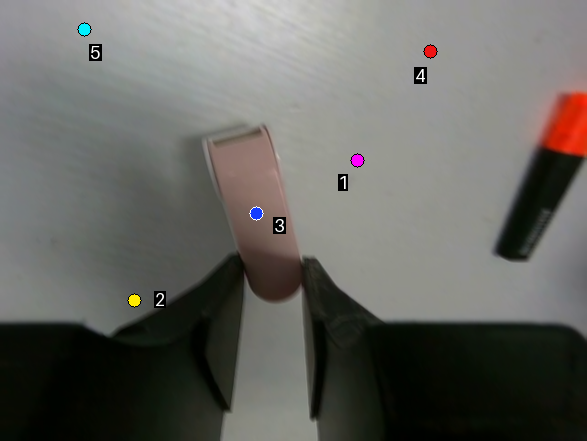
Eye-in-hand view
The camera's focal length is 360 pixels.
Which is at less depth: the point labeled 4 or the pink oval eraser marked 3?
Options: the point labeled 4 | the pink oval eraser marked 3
the pink oval eraser marked 3
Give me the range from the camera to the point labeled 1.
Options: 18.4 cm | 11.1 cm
18.4 cm
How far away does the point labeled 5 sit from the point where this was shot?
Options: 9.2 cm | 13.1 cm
13.1 cm
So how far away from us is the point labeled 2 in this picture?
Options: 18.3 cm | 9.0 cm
18.3 cm
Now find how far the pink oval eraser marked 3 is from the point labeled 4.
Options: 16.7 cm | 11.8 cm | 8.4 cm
11.8 cm
